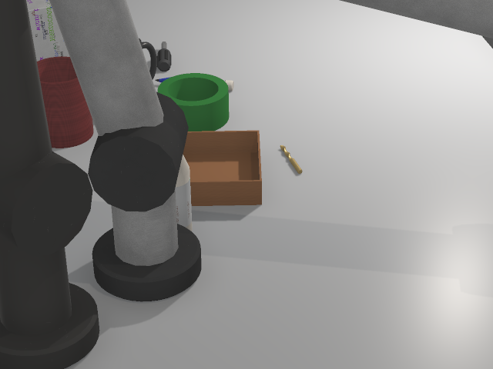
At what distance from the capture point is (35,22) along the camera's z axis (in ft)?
5.599

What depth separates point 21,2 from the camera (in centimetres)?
109.5

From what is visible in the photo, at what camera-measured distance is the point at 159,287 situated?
4.509ft

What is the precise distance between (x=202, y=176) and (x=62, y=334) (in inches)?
15.89

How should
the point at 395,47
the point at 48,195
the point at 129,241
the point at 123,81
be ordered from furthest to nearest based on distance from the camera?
the point at 395,47
the point at 129,241
the point at 123,81
the point at 48,195

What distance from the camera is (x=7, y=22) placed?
3.559 ft

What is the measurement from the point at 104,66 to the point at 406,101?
2.233 feet

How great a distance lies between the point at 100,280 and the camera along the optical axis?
1.399 meters

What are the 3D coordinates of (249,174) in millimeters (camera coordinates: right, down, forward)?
(5, -14, 1622)

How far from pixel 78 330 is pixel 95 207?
0.995ft

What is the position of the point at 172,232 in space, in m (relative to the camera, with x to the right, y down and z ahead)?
(-0.087, 0.057, 1.389)

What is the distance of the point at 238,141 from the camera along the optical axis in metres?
1.662

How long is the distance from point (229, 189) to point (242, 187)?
0.018 m

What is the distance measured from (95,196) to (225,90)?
0.914 ft

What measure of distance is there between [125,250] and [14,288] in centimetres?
17.5

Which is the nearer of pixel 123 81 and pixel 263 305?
pixel 123 81

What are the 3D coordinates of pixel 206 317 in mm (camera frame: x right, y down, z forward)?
(-47, 154, 1362)

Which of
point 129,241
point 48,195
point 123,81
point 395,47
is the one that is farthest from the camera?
point 395,47

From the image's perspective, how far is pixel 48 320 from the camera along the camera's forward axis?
1.276 metres

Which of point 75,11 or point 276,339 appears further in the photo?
point 276,339

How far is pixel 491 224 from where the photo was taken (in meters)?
1.516

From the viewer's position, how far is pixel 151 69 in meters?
1.804
